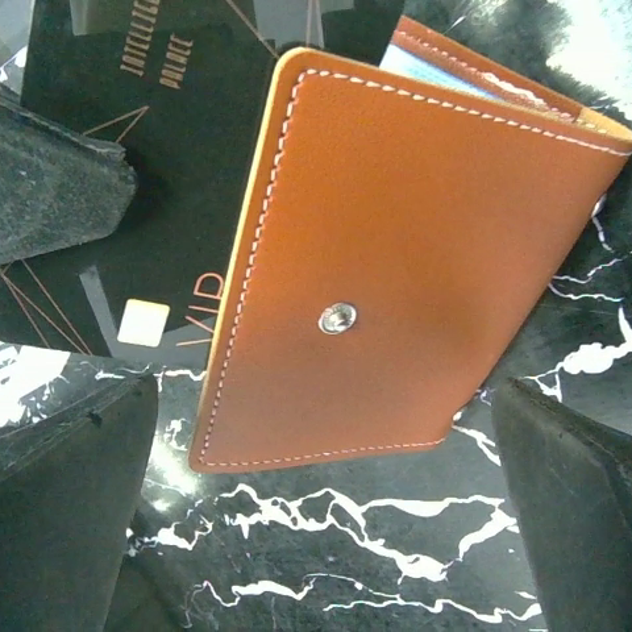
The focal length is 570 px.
Which way should the camera pan to bring the black card at pixel (x=149, y=69) to the middle of the frame: right or left?
=> Left.
Could the gripper sweep through the whole right half of the photo and hit the black card at pixel (x=149, y=69)?
=> No.
